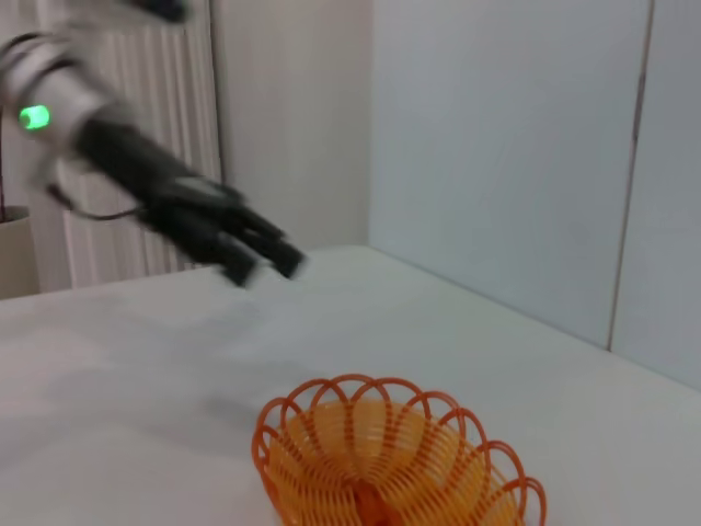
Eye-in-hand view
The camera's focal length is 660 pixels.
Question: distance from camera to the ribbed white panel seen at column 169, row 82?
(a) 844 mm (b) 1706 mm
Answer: b

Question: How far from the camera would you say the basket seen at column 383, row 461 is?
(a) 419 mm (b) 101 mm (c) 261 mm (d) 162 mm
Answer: a

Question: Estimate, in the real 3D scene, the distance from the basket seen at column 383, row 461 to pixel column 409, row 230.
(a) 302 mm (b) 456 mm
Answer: b

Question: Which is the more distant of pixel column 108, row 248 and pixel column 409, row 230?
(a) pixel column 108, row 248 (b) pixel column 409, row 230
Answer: a

